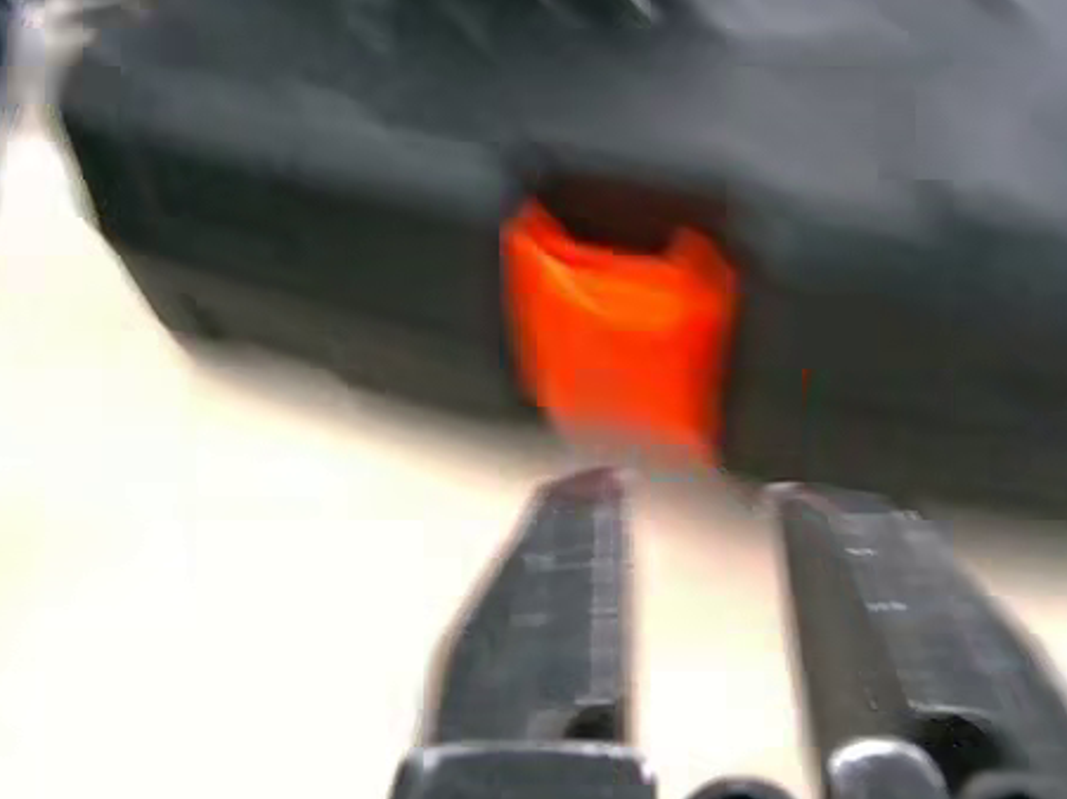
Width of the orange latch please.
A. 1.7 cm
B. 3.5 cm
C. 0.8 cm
B. 3.5 cm

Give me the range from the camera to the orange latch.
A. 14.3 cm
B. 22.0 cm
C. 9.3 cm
A. 14.3 cm

